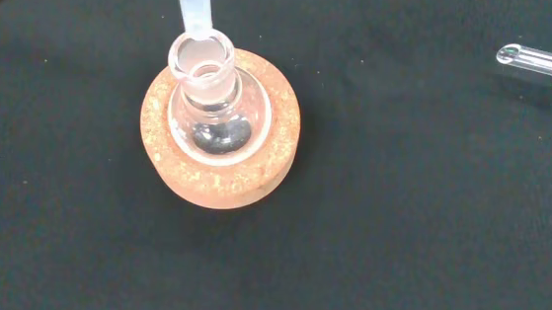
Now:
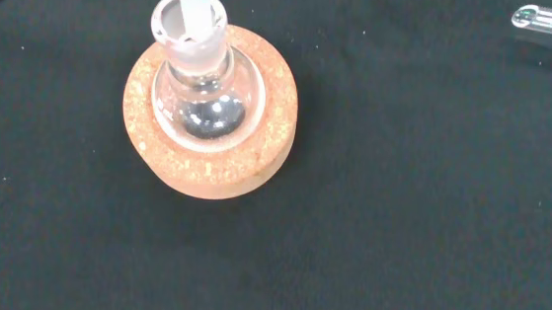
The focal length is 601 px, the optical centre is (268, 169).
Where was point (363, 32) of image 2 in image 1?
[362, 60]
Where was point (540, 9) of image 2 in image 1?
[522, 48]
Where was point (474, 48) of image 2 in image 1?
[462, 81]
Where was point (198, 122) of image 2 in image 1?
[209, 138]
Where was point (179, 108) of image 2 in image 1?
[192, 124]
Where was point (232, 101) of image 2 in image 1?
[240, 119]
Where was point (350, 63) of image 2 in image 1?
[348, 89]
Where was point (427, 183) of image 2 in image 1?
[415, 202]
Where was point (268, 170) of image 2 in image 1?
[270, 184]
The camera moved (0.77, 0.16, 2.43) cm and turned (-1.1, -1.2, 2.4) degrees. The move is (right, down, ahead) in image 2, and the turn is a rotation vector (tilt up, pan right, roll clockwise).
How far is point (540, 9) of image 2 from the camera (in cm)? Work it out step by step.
Same point in image 1: (522, 48)
Lens distortion: small
Without the rotation = (522, 48) rotated by (1.1, 1.2, -2.4) degrees = (532, 24)
Disparity in y = 24 - 9 = 15 px
Pixels from centre = 24 - 169 = -145 px
Depth = (focal length * move down - pixels from centre * move ahead) / disparity = (601 * 0.16 - (-145) * 2.43) / 15 = (96.16 - (-352.35)) / 15 = 448.51 / 15 = 29.9 cm
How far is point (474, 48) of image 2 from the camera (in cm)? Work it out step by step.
Same point in image 1: (462, 81)
Lens distortion: small
Without the rotation = (462, 81) rotated by (1.1, 1.2, -2.4) degrees = (472, 60)
Disparity in y = 60 - 48 = 12 px
Pixels from centre = 60 - 169 = -109 px
Depth = (focal length * move down - pixels from centre * move ahead) / disparity = (601 * 0.16 - (-109) * 2.43) / 12 = (96.16 - (-264.87)) / 12 = 361.03 / 12 = 30.1 cm
